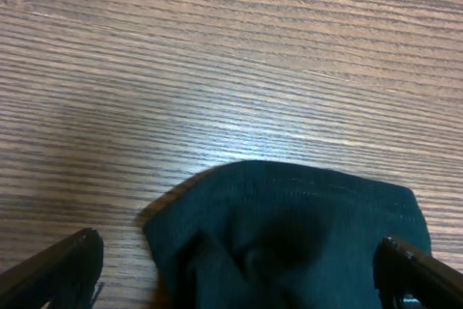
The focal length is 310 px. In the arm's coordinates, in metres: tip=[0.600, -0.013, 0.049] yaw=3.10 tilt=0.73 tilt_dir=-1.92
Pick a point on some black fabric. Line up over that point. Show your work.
Black fabric: pixel (266, 237)
Going straight down, the gripper lands at: (211, 234)
Offset right in the picture ≈ 0.026 m
Offset up in the picture ≈ -0.002 m
Picture right, in the arm's axes = (cos(yaw), sin(yaw)) = (cos(3.10), sin(3.10)) = (-0.999, 0.042)
Picture up, in the arm's axes = (-sin(yaw), cos(yaw)) = (-0.042, -0.999)
Move = offset right * picture right + offset up * picture up = 0.026 * (-0.999, 0.042) + (-0.002) * (-0.042, -0.999) = (-0.026, 0.003) m
Goal = tip + move = (0.600, -0.013) + (-0.026, 0.003) = (0.574, -0.010) m
Distance to move = sqrt((-0.026)^2 + 0.003^2) = 0.026 m
Lined up before the move (within 0.02 m)? 0.026 >= 0.02, so no
